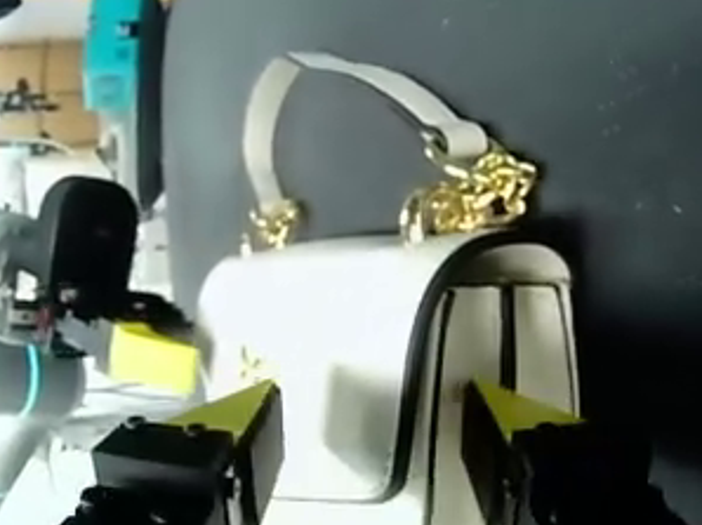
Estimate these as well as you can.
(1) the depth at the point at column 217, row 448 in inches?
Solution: 3.2 inches
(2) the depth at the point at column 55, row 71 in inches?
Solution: 108.3 inches
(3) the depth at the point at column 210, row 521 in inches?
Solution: 2.7 inches
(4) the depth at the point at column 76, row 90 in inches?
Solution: 110.8 inches
